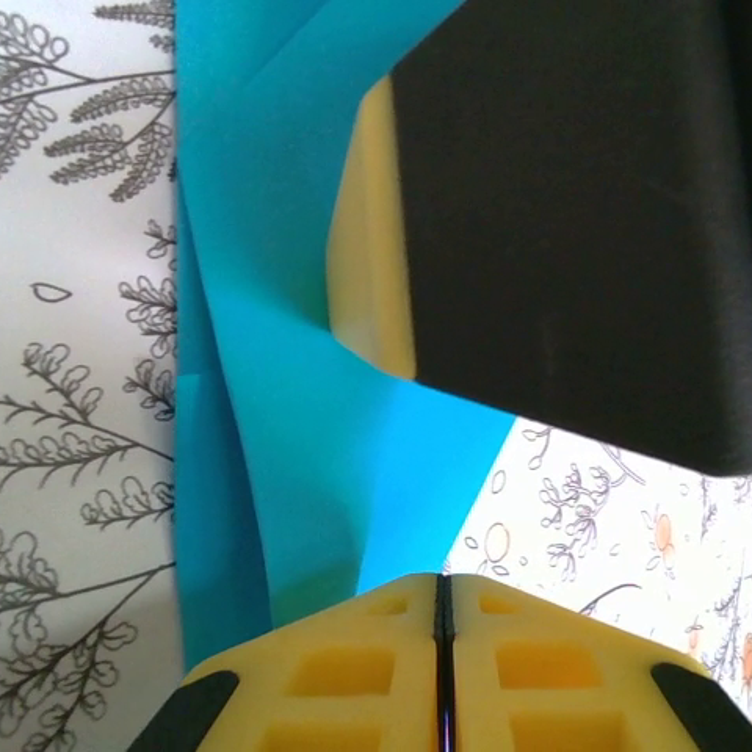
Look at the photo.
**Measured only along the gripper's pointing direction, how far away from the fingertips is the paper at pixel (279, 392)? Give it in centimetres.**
1.7 centimetres

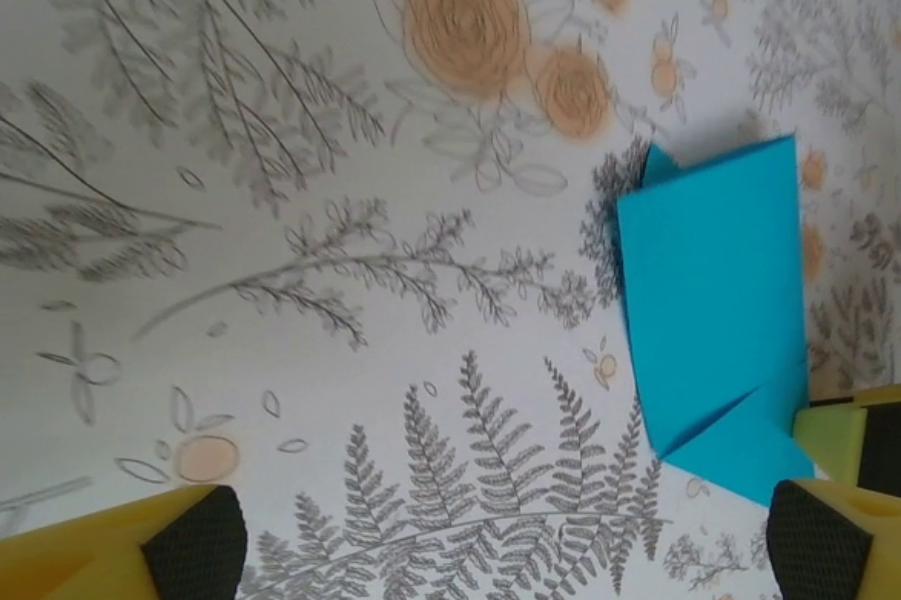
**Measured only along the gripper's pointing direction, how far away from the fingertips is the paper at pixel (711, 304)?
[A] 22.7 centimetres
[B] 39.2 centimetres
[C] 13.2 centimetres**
C

